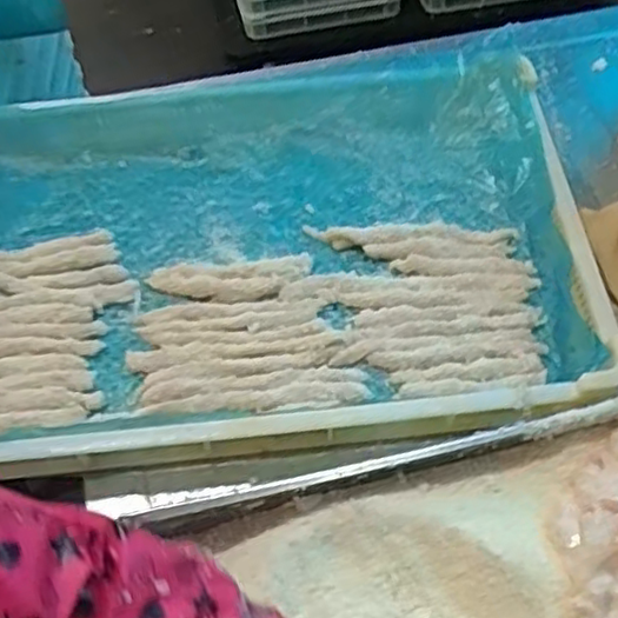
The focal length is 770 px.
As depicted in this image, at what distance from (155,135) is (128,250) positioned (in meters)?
0.139

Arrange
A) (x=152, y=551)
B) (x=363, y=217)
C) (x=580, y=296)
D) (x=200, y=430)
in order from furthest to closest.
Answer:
(x=363, y=217), (x=580, y=296), (x=200, y=430), (x=152, y=551)

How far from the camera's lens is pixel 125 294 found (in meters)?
0.708

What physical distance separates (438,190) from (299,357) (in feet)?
0.783

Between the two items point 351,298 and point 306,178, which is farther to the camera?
point 306,178

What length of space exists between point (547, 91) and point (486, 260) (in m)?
0.280

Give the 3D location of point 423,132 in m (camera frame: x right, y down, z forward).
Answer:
(0.115, -0.173, 0.797)

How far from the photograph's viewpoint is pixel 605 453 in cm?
54.0

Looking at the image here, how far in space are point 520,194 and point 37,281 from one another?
18.14 inches

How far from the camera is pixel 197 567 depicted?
399mm

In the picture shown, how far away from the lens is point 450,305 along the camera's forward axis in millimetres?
681

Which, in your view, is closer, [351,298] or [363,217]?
[351,298]

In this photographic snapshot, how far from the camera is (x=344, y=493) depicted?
1.781 ft

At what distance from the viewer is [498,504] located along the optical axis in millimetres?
533

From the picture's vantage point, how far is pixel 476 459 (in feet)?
1.824

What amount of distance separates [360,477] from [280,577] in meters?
0.094

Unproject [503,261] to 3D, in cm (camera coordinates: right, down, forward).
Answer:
(18.0, -4.1, 71.5)

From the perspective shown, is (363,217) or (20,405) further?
(363,217)

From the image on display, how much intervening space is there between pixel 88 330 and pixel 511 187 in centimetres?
41.8

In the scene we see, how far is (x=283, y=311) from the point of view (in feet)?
2.244

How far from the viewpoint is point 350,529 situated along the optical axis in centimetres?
52.7

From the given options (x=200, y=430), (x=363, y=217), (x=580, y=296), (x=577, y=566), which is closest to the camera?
(x=577, y=566)

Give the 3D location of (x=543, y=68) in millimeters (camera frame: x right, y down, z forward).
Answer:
(266, -266, 905)
